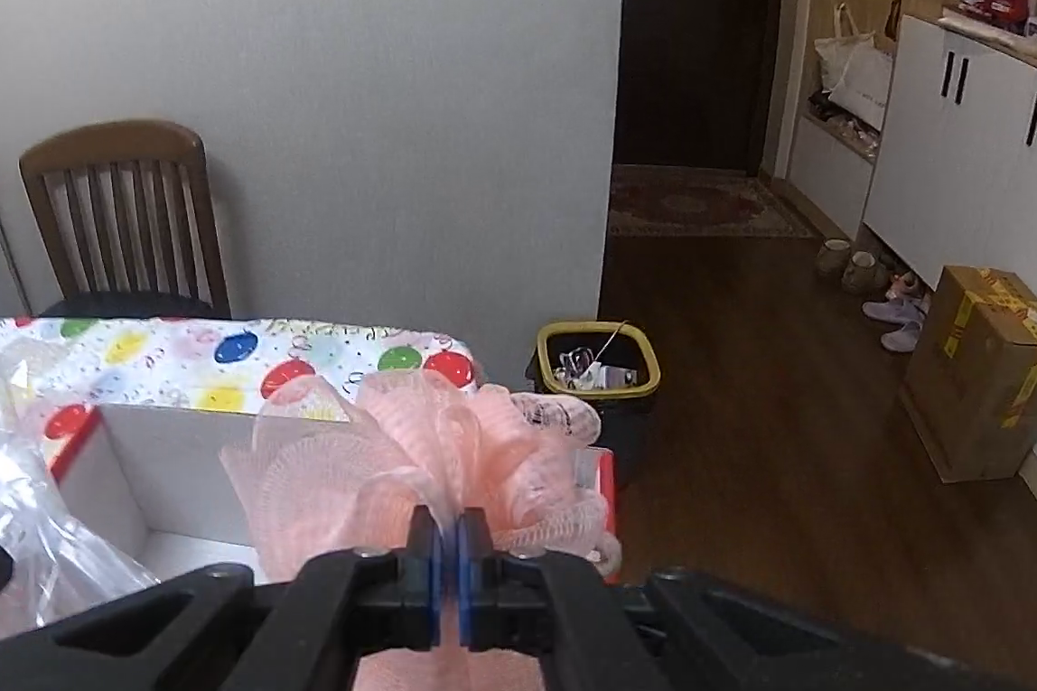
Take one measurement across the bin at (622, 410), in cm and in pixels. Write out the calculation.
Real size: about 28.0 cm
Opposite edges: (555, 324), (647, 428)
Apparent size = sqrt((647 - 555)^2 + (428 - 324)^2) = 139 px
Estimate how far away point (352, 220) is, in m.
1.265
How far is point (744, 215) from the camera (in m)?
2.478
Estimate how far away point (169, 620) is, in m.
0.079
